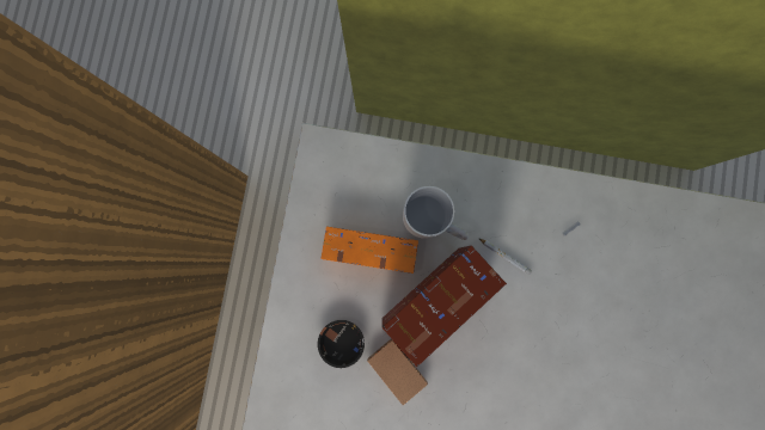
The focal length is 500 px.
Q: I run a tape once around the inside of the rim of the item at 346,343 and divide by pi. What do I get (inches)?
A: 2.7 inches
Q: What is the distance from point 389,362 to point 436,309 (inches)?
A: 6.1 inches
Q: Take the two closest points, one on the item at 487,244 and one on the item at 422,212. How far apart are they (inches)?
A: 1.5 inches
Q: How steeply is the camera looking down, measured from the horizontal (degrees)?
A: 84 deg
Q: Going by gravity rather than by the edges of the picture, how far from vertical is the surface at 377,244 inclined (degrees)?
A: 90 deg
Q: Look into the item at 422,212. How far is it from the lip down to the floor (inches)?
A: 3.5 inches
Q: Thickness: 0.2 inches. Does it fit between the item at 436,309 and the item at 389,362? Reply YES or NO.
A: YES
